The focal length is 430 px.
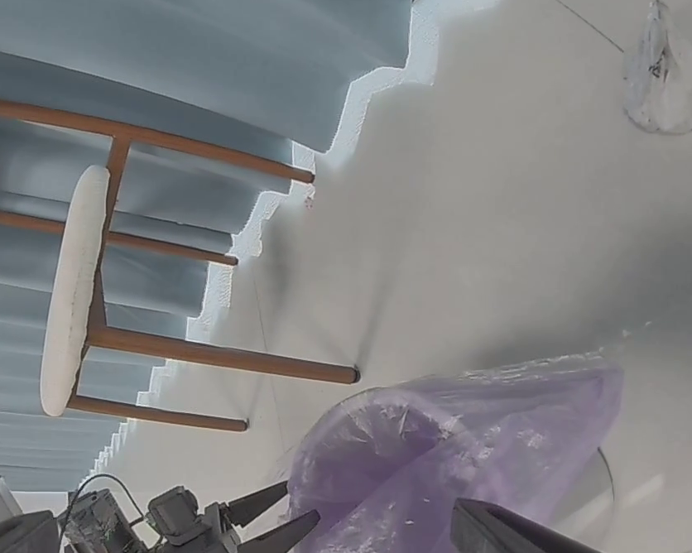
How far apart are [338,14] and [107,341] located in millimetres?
546

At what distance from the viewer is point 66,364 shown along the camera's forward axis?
431mm

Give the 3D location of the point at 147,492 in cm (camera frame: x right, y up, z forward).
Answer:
(-73.9, -83.2, 140.3)

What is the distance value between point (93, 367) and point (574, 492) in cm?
134.5

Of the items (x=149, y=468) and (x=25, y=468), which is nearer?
(x=149, y=468)

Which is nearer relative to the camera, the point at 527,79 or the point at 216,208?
the point at 527,79

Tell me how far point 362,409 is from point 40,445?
2.240 m

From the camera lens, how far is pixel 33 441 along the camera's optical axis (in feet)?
5.491

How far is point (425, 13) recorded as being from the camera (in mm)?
674

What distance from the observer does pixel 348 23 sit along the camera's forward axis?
0.584 meters

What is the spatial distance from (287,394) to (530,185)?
0.561 m

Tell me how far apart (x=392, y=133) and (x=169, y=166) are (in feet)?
1.528

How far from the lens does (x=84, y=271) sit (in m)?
0.445

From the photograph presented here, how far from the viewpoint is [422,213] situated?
631mm

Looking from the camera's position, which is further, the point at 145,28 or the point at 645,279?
the point at 145,28

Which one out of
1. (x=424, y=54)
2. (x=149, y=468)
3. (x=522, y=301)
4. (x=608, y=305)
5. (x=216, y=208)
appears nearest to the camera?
(x=608, y=305)

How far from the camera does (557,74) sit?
484 millimetres

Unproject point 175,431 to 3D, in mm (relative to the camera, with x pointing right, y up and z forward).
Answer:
(-535, -495, 1239)

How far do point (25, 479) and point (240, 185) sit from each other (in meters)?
2.786

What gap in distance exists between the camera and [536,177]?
0.497 metres

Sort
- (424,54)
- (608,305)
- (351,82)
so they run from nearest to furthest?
(608,305)
(424,54)
(351,82)

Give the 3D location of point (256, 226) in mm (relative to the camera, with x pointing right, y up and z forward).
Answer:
(-216, 124, 1027)

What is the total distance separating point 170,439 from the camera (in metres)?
1.264
